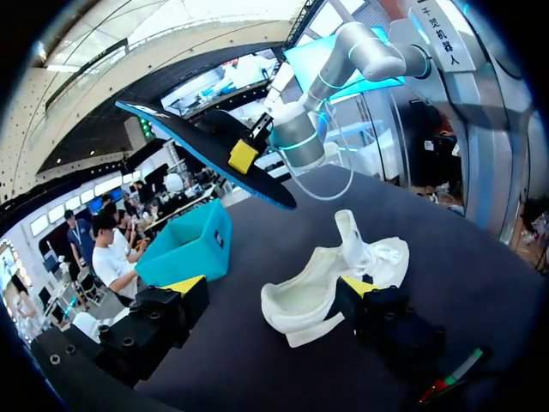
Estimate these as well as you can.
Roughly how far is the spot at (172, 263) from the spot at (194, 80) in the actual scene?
About 6954 millimetres

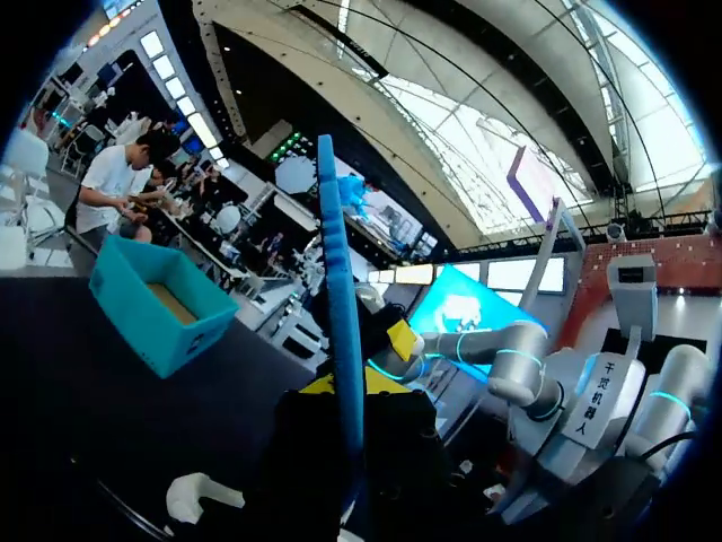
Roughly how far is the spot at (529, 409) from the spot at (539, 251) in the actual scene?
About 2046 millimetres

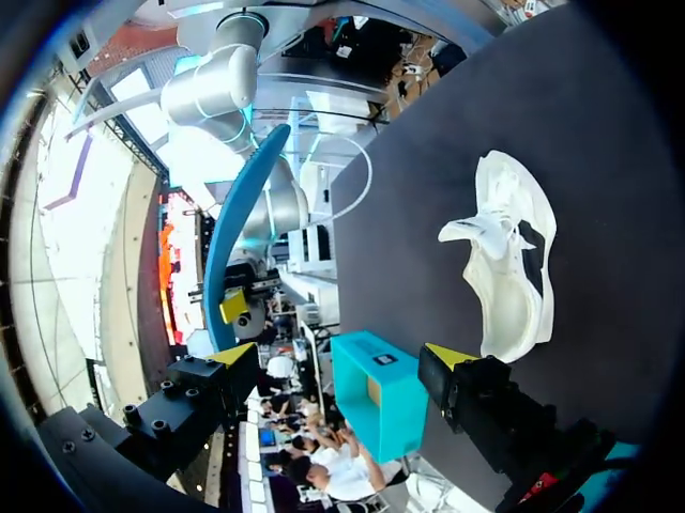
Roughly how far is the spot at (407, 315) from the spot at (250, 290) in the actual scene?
About 419 millimetres

